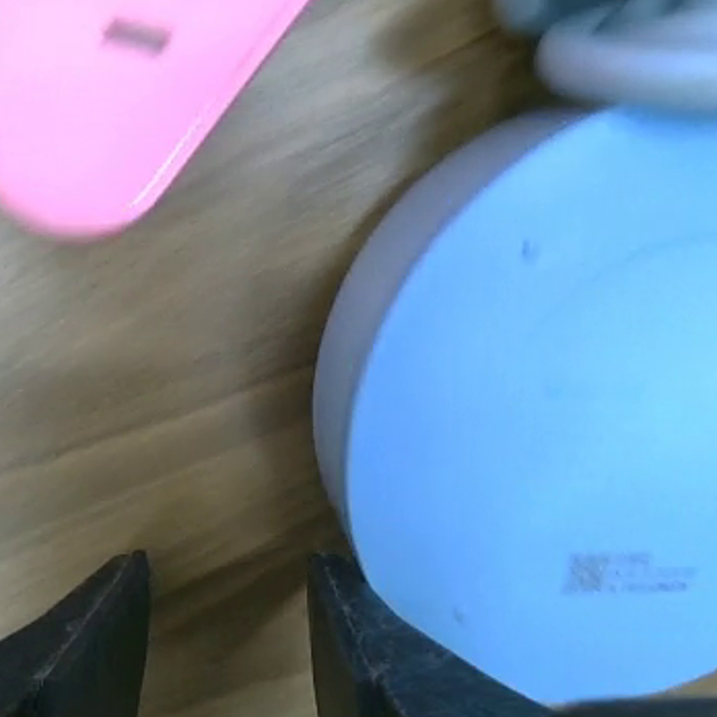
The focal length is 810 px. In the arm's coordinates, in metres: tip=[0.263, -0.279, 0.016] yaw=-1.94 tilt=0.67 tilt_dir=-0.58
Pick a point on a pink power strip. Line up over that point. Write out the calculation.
Pink power strip: at (85, 85)
Spot straight below the gripper: (224, 559)
Offset right in the picture ~ -0.019 m
Offset up in the picture ~ 0.075 m
Picture right, in the arm's axes = (cos(yaw), sin(yaw)) = (cos(-1.94), sin(-1.94)) = (-0.361, -0.933)
Picture up, in the arm's axes = (-sin(yaw), cos(yaw)) = (0.933, -0.361)
Move = offset right * picture right + offset up * picture up = -0.019 * (-0.361, -0.933) + 0.075 * (0.933, -0.361) = (0.077, -0.009) m
New position = tip + move = (0.263, -0.279) + (0.077, -0.009) = (0.340, -0.288) m
Distance to move = sqrt(0.077**2 + (-0.009)**2) = 0.078 m
Lined up to begin with (within 0.02 m)? 0.078 >= 0.02, so no
